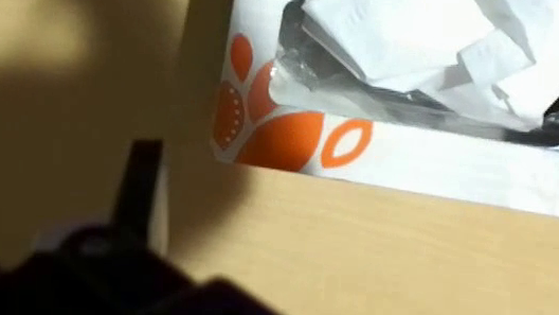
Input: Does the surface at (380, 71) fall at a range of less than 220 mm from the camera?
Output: Nope
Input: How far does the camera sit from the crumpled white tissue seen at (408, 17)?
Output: 346 mm
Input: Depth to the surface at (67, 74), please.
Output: 500 mm
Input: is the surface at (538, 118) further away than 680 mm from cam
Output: Nope
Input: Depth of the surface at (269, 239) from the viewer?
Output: 529 mm
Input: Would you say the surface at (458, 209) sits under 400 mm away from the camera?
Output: Nope
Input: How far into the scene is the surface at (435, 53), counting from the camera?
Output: 348 mm
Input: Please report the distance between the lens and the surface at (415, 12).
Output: 344 mm
